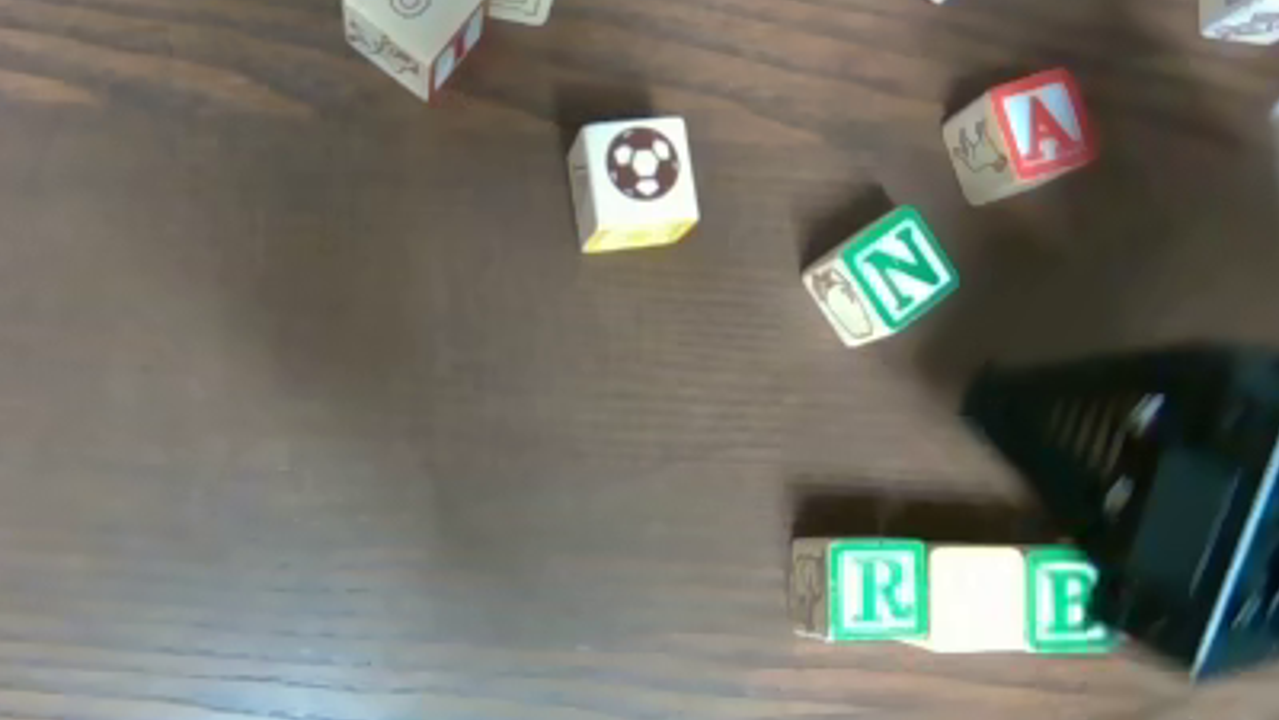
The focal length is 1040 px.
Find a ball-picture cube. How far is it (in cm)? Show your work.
Pixel: (628, 158)
Edge pixels: (625, 123), (641, 243)
Size in pixels = sqrt((641 - 625)^2 + (243 - 123)^2) = 121 px
Physical size ≈ 3.4 cm
Distance = focal length * physical size / size in pixels = 1040 * 3.4 / 121 = 29.2 cm
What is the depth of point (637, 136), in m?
0.295
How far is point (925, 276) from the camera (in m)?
0.306
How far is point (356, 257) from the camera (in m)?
0.311
